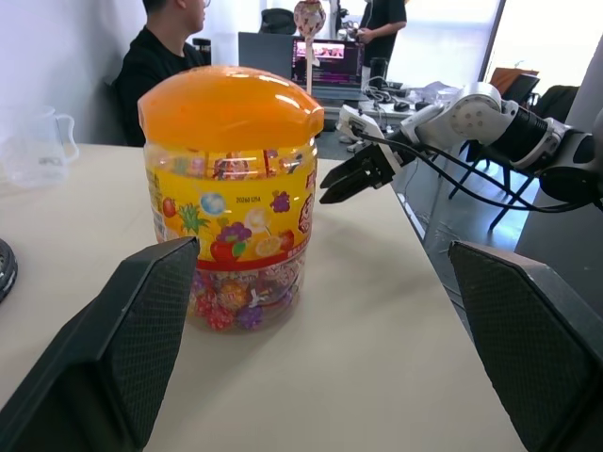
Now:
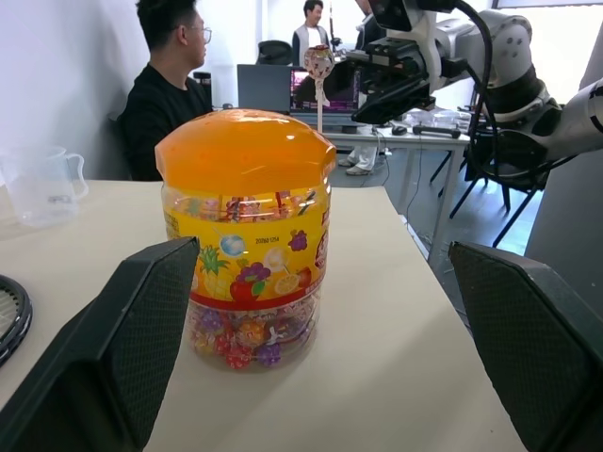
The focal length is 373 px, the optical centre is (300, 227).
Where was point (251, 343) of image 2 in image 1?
[232, 305]
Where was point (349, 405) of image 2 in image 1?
[327, 368]
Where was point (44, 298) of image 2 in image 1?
[30, 257]
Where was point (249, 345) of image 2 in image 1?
[230, 306]
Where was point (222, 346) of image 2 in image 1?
[204, 306]
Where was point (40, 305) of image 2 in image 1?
[25, 263]
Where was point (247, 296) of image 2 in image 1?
[227, 256]
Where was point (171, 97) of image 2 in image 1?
[167, 63]
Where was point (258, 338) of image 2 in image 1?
[239, 300]
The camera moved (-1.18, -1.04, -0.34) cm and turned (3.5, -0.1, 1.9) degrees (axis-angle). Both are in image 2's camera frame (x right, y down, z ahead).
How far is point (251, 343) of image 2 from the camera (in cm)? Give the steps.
Match in image 1: (232, 305)
Lens distortion: small
Without the rotation = (232, 305) rotated by (-3.5, 0.1, -1.9) degrees = (235, 331)
Disparity in x = 235 − 251 = -16 px
Pixels from centre = 235 − 300 = -65 px
Depth = (focal length × move right − pixels from centre × move ahead) ÷ disparity = (373 × (-1.18) − (-65) × (-0.34)) ÷ (-16) = (-440.14 − 22.1) ÷ (-16) = -462.24 ÷ (-16) = 28.9 cm
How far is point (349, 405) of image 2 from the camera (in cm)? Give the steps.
Match in image 1: (327, 368)
Lens distortion: small
Without the rotation = (327, 368) rotated by (-3.5, 0.1, -1.9) degrees = (334, 394)
Disparity in x = 334 − 349 = -15 px
Pixels from centre = 334 − 300 = 34 px
Depth = (focal length × move right − pixels from centre × move ahead) ÷ disparity = (373 × (-1.18) − 34 × (-0.34)) ÷ (-15) = (-440.14 − (-11.56)) ÷ (-15) = -428.58 ÷ (-15) = 28.6 cm
